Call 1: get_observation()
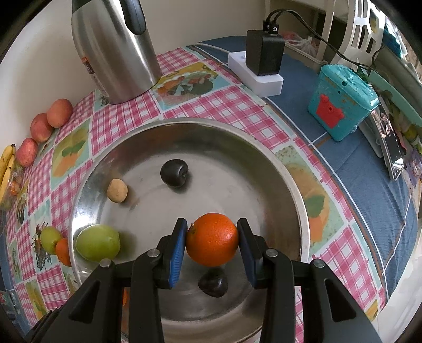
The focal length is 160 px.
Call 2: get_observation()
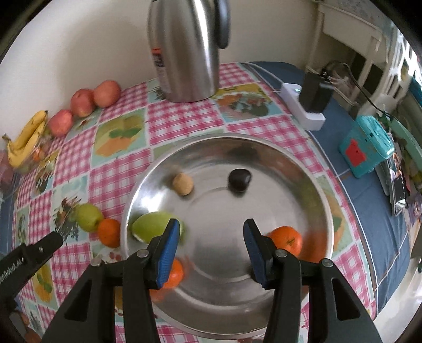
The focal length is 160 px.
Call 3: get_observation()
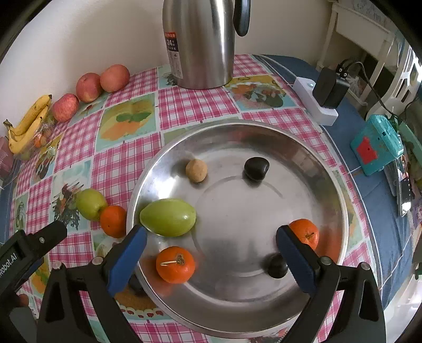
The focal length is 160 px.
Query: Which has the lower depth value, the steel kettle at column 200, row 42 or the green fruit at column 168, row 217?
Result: the green fruit
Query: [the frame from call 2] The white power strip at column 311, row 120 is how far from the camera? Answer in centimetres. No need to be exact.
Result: 23 cm
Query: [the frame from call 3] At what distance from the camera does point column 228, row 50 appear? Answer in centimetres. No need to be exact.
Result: 21 cm
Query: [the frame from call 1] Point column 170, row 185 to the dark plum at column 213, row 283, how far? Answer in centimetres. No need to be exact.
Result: 10 cm
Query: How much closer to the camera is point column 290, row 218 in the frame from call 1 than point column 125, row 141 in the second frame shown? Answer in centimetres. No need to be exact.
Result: 13 cm
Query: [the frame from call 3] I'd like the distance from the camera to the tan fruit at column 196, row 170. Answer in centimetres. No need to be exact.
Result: 18 cm
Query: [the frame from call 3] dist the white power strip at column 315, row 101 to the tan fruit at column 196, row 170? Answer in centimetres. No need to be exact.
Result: 24 cm
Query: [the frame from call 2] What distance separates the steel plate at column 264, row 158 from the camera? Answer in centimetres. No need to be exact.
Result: 20 cm
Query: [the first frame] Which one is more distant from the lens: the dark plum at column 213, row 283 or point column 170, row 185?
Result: point column 170, row 185
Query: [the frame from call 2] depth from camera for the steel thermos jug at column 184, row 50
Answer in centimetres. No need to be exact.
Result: 19 cm
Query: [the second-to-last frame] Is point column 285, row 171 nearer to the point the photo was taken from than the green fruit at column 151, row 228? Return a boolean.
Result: false
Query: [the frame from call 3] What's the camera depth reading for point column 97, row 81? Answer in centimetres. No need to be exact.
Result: 27 cm
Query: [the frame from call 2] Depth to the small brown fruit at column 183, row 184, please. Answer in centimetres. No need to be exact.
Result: 19 cm
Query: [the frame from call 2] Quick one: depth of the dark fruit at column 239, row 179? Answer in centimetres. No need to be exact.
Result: 19 cm
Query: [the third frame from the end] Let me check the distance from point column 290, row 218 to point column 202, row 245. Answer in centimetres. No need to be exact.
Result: 7 cm
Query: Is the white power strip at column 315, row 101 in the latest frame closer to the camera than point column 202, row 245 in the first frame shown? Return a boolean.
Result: false
